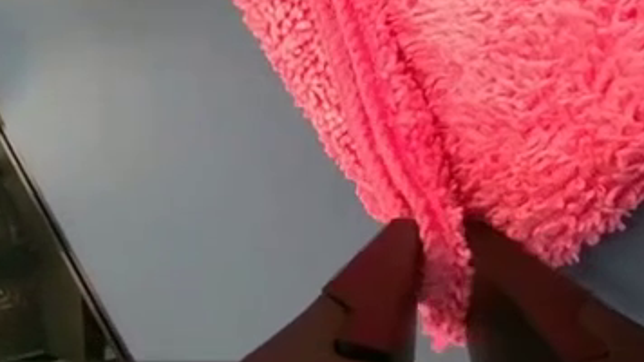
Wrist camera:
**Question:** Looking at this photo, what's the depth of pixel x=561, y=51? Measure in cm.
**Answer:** It's 9.4 cm away.

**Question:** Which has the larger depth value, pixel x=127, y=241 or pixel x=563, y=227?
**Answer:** Pixel x=127, y=241 is further away.

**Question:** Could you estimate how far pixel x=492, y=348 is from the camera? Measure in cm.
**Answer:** Close to 8.3 cm.

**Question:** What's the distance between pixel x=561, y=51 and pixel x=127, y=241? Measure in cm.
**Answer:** I get 25.9 cm.

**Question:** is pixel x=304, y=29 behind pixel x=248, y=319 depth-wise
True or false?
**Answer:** False

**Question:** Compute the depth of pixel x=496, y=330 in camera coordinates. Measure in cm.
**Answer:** Depth: 8.0 cm.

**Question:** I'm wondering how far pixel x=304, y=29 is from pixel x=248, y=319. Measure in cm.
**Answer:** About 12.3 cm.

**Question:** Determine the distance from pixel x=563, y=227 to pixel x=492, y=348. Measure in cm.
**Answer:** It's about 2.9 cm.

